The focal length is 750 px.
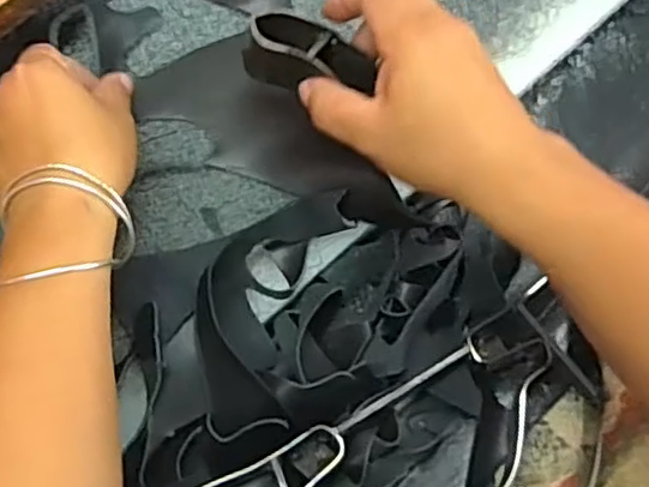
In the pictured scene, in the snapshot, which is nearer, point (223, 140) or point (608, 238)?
point (608, 238)

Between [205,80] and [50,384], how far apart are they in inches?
9.13

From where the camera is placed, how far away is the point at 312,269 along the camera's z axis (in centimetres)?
43.6

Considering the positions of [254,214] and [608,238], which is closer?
[608,238]

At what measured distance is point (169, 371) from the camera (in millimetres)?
410

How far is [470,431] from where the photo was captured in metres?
0.438

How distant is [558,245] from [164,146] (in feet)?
0.763

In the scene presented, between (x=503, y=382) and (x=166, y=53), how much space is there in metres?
0.285

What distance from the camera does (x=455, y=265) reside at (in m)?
0.454

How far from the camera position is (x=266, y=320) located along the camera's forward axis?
0.427m

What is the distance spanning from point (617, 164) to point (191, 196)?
28.0cm

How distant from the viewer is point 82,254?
1.116ft

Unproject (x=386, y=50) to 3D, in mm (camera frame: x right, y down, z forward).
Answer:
(29, -92, 357)

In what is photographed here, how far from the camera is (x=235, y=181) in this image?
44.5cm

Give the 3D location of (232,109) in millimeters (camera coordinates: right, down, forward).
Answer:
(-57, -83, 455)

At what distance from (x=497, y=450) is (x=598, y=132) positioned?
0.225 meters

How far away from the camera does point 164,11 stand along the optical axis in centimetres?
46.5

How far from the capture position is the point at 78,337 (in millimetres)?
312

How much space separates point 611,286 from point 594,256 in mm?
15

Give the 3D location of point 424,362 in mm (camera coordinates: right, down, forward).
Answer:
(56, 68, 439)
